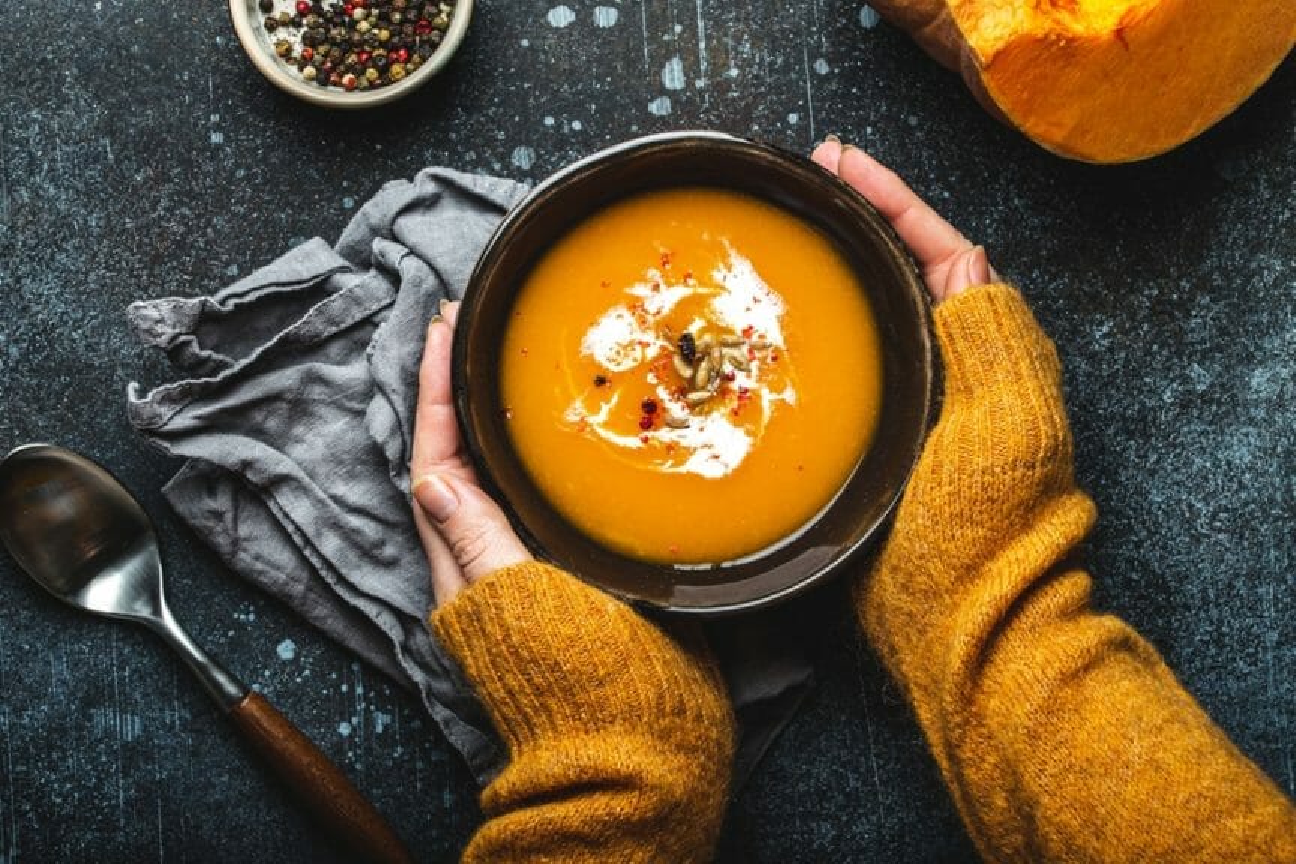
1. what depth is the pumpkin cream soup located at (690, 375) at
About 59.6 cm
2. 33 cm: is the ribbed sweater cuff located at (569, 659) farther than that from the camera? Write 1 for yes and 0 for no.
1
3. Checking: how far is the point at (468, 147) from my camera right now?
About 67.6 cm
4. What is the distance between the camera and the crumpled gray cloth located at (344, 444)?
About 65.7 cm
